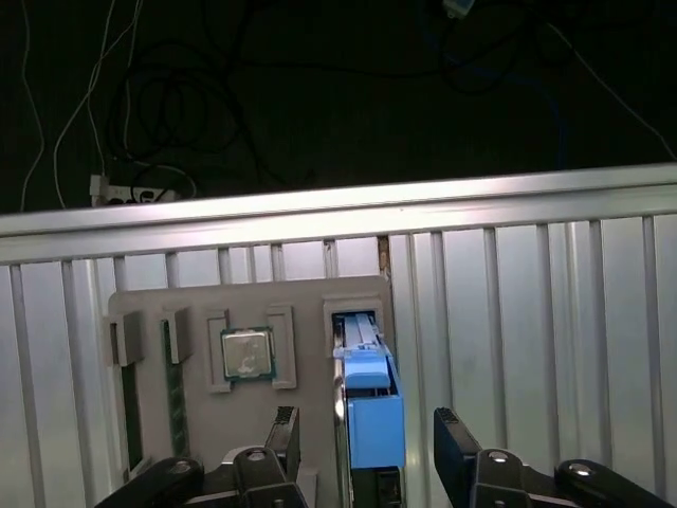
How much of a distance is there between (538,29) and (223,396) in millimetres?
1253

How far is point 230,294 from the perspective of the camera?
30.5cm

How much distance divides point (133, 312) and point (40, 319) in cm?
8.2

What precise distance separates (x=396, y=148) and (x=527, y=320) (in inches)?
34.92

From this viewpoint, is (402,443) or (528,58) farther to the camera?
(528,58)

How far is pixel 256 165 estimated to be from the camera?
3.718ft

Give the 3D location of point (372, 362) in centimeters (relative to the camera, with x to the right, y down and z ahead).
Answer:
(1.3, 4.0, 16.3)

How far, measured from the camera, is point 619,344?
12.37 inches

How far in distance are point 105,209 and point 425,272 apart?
245mm

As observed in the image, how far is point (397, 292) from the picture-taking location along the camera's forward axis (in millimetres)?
313

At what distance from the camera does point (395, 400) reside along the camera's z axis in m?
0.155

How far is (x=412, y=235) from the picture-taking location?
313 mm

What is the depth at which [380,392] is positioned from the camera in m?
0.159

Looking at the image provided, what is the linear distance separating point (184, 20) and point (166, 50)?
0.306ft

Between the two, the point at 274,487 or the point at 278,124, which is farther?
the point at 278,124

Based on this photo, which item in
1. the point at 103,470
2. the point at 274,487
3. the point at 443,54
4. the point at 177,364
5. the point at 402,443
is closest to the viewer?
the point at 274,487

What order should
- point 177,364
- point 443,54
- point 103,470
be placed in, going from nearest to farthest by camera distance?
point 177,364 < point 103,470 < point 443,54

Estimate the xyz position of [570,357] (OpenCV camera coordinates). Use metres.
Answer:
(0.176, 0.074, 0.315)

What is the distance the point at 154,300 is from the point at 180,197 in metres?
0.908

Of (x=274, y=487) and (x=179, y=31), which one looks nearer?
(x=274, y=487)

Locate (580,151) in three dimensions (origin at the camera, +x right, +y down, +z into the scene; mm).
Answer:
(662, -296, 1136)

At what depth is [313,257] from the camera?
312mm

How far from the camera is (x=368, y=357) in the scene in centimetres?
16.9
